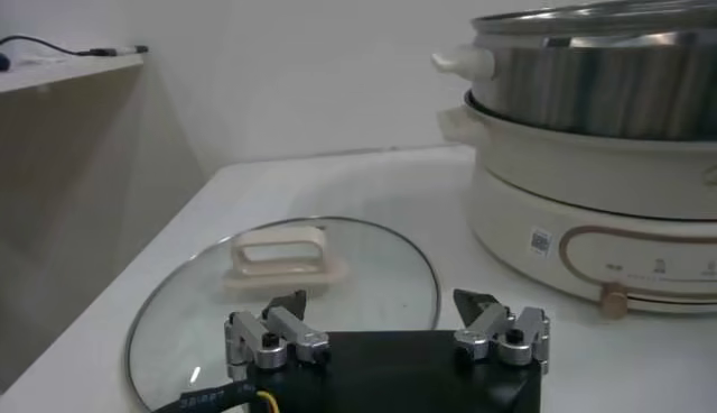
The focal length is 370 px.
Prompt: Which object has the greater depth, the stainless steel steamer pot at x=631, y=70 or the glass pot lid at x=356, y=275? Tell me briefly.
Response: It would be the glass pot lid.

